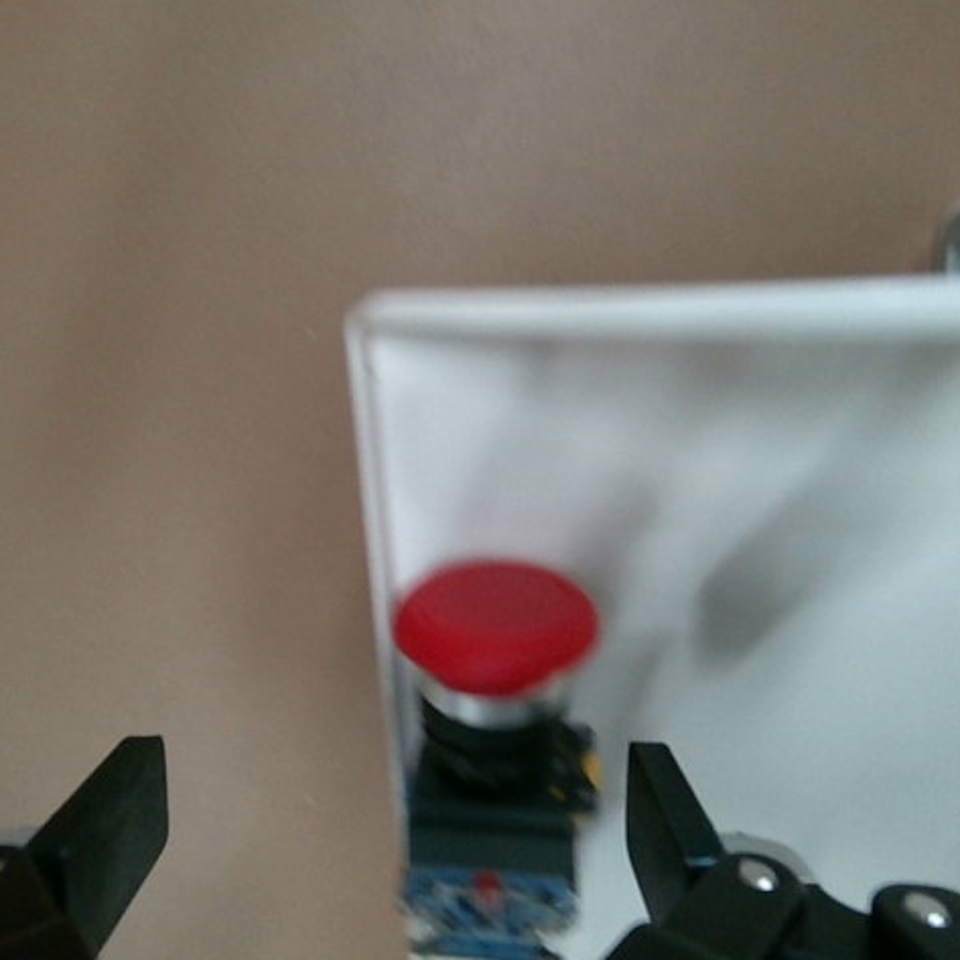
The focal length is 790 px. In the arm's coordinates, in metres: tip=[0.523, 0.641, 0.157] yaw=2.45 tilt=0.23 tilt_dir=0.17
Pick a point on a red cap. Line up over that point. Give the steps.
Red cap: pixel (498, 628)
Spot straight below the gripper: (421, 707)
Gap right in the image ~ 0.017 m
Gap up in the image ~ 0.018 m
Image right, in the arm's axes = (cos(yaw), sin(yaw)) = (cos(2.45), sin(2.45)) = (-0.770, 0.638)
Image up, in the arm's axes = (-sin(yaw), cos(yaw)) = (-0.638, -0.770)
Move = gap right * image right + gap up * image up = 0.017 * (-0.770, 0.638) + 0.018 * (-0.638, -0.770) = (-0.025, -0.003) m
Target = tip + move = (0.523, 0.641) + (-0.025, -0.003) = (0.498, 0.638) m
Length of the move = sqrt((-0.025)**2 + (-0.003)**2) = 0.025 m
Lined up before moving (within 0.02 m)? 0.025 >= 0.02, so no
